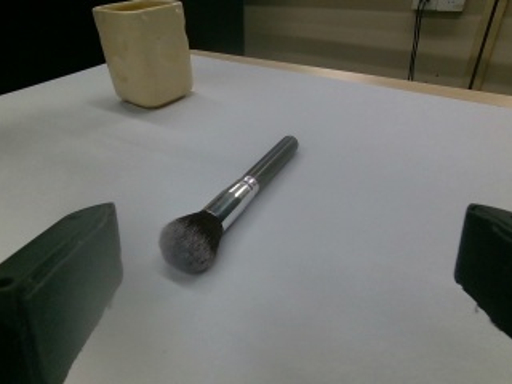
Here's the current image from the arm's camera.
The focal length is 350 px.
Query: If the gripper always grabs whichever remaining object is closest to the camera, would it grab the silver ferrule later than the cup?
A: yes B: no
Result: B: no
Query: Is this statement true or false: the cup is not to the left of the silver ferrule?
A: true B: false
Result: B: false
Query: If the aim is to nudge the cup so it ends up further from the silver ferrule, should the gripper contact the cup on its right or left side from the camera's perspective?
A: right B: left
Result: A: right
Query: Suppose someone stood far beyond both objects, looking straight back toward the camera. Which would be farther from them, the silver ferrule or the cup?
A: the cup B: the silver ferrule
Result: B: the silver ferrule
